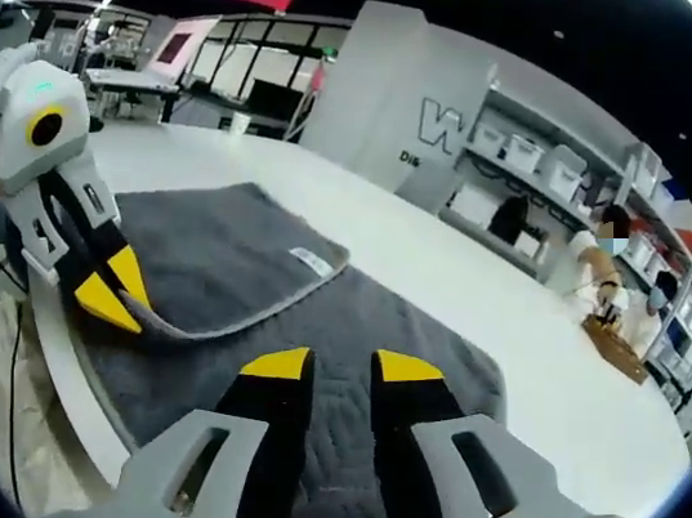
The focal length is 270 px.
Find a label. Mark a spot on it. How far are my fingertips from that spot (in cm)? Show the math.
Where the fingertips would meet: pixel (356, 339), depth ≈ 12.8 cm
Label: pixel (309, 259), depth ≈ 33.4 cm
Ahead = object depth - fingertip depth = 33.4 - 12.8 = 20.6 cm
Right of the fingertips ≈ -4.0 cm
Down from the fingertips ≈ -1.7 cm
Straight-line distance = √(ahead² + right² + down²) = √(20.6² + (-4.0)² + (-1.7)²) = 21.1 cm
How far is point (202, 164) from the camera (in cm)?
52.0
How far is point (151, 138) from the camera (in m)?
0.539
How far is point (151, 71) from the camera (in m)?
0.643
